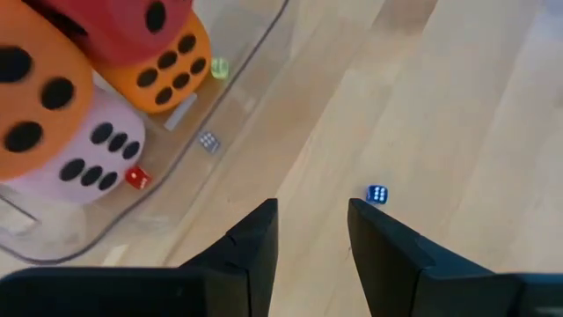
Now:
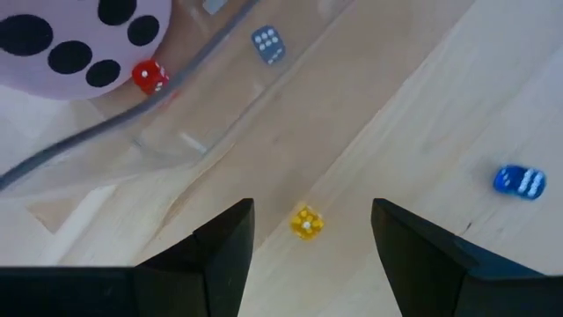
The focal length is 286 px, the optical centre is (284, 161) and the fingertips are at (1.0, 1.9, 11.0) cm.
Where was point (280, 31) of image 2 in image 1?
[215, 133]
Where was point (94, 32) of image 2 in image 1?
[106, 158]
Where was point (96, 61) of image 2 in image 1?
[105, 174]
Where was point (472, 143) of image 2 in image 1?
[347, 178]
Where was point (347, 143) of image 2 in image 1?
[272, 194]
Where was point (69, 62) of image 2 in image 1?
[91, 178]
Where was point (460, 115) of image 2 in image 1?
[337, 163]
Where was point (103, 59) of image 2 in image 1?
[109, 172]
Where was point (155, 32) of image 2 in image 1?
[137, 149]
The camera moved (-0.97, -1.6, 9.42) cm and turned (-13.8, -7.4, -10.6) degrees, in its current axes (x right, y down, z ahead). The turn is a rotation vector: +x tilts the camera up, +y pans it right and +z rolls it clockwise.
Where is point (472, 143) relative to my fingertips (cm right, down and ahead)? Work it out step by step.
Same point in image 1: (347, 178)
Lens distortion: small
Without the rotation = (347, 178) rotated by (13.8, 7.4, 10.6) degrees = (390, 124)
Shift in x = 390 − 472 = -82 px
Pixels from centre = 390 − 284 = 106 px
Depth = (focal length × move right − pixels from centre × move ahead) / shift = (286 × (-0.97) − 106 × 9.42) / (-82) = (-277.42 − 998.52) / (-82) = -1275.94 / (-82) = 15.6 cm
Right of the camera = (x − centre x) × depth / focal length = (472 − 284) × 15.6 / 286 = 10.3 cm
Down from the camera = (y − centre y) × depth / focal length = (143 − 161) × 15.6 / 286 = -1.0 cm
Offset = (right, down, depth) − fingertips = (10.3, -1.0, 15.6) − (1.0, 1.9, 11.0) = (9.3, -2.9, 4.6) cm
Between the fingers? no
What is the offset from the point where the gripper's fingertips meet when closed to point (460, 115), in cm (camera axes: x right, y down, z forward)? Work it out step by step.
Same point in image 1: (337, 163)
Lens distortion: small
Without the rotation = (337, 163) rotated by (13.8, 7.4, 10.6) degrees = (383, 106)
Shift in x = 383 − 460 = -77 px
Pixels from centre = 383 − 284 = 99 px
Depth = (focal length × move right − pixels from centre × move ahead) / shift = (286 × (-0.97) − 99 × 9.42) / (-77) = (-277.42 − 932.58) / (-77) = -1210 / (-77) = 15.7 cm
Right of the camera = (x − centre x) × depth / focal length = (460 − 284) × 15.7 / 286 = 9.7 cm
Down from the camera = (y − centre y) × depth / focal length = (115 − 161) × 15.7 / 286 = -2.5 cm
Offset = (right, down, depth) − fingertips = (9.7, -2.5, 15.7) − (1.0, 1.9, 11.0) = (8.7, -4.4, 4.7) cm
Between the fingers? no
